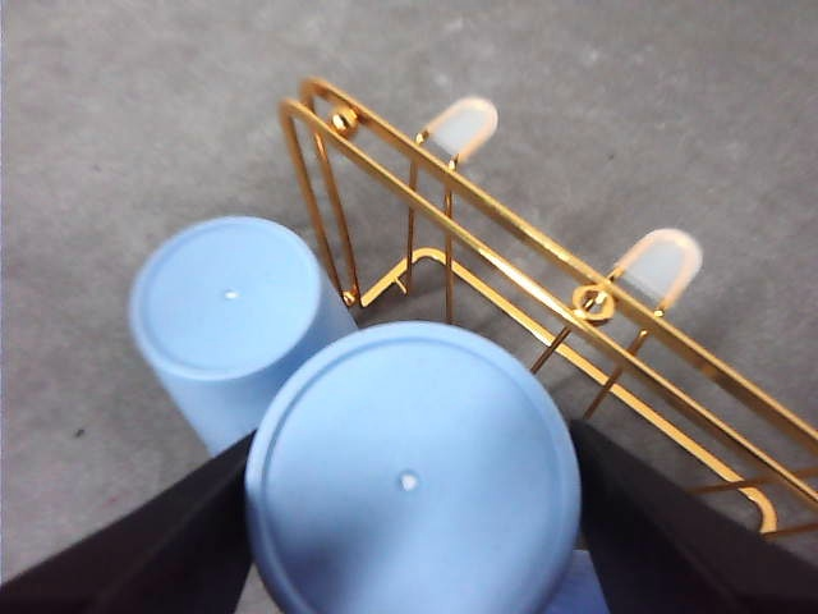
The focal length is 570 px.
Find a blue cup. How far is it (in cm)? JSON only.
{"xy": [234, 301], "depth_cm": 17.3}
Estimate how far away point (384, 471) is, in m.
0.101
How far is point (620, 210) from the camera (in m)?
0.352
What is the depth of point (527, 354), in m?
0.315
